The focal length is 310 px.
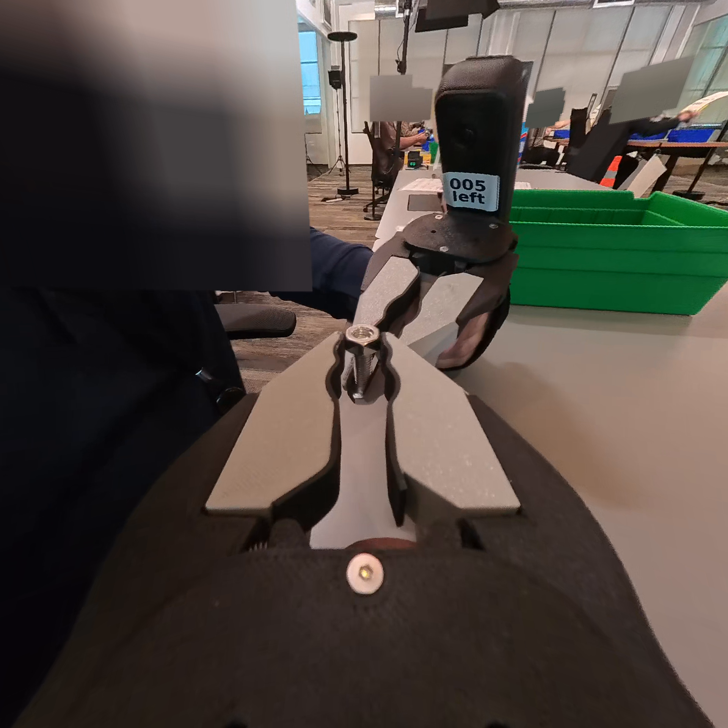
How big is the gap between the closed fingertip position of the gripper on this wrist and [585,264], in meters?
0.329

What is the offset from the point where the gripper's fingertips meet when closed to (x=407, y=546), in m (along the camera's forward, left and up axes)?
(0.018, -0.025, -0.116)

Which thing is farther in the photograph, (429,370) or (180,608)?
(429,370)

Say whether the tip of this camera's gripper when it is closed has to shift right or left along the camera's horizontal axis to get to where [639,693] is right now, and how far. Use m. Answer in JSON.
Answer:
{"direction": "right", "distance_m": 0.035}

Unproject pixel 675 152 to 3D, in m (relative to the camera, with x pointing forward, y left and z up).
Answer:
(3.212, -3.276, 2.219)

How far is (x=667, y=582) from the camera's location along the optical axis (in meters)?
0.156

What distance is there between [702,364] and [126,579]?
1.453ft

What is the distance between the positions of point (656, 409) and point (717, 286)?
0.213 m

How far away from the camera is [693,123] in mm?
4260

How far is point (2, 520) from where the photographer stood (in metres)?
0.167

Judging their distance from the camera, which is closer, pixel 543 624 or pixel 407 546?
pixel 543 624

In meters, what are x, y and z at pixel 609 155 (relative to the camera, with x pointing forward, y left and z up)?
(1.770, -1.421, 1.207)

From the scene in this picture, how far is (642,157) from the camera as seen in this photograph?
11.630 feet

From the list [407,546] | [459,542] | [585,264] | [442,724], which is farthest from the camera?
[585,264]

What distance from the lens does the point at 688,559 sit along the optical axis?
0.164 metres

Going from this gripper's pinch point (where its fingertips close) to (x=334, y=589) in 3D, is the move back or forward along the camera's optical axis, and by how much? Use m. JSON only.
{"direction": "back", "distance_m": 0.105}

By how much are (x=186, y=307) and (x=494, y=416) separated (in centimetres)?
30.7

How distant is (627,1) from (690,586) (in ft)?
27.433

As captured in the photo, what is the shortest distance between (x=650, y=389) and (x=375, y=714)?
0.343m

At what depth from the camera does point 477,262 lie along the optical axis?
0.193 metres

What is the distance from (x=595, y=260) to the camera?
339 millimetres

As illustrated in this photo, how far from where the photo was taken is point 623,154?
11.247 feet

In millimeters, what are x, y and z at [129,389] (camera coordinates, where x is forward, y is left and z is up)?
(236, 181, -20)

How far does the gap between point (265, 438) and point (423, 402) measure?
46 millimetres

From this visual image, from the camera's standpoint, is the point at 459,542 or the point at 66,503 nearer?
the point at 459,542

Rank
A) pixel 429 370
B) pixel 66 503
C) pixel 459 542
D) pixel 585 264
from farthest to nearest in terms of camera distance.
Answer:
pixel 585 264 → pixel 66 503 → pixel 429 370 → pixel 459 542

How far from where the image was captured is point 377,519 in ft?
0.601
